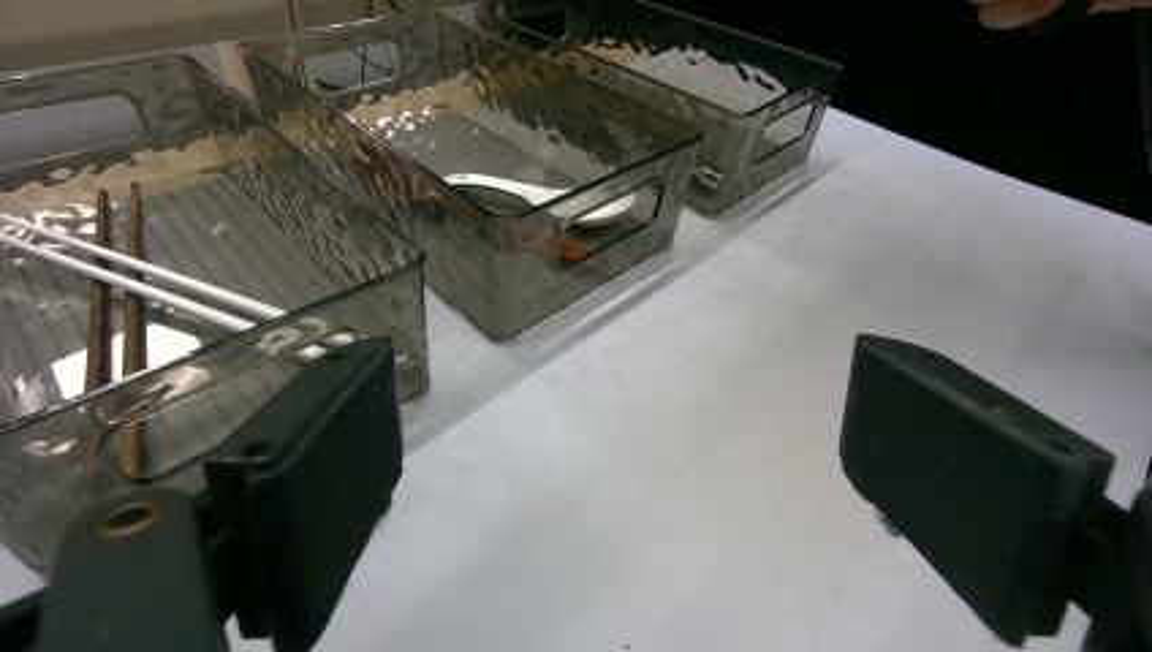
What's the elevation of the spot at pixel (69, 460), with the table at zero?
5.7 centimetres

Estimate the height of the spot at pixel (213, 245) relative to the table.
0.0 centimetres

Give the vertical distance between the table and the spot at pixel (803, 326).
0.0 centimetres

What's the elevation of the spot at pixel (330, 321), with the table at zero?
6.8 centimetres

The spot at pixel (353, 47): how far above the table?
6.1 centimetres

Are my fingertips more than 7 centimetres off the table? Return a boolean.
True

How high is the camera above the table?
21.8 centimetres

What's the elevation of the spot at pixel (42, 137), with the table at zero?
4.1 centimetres

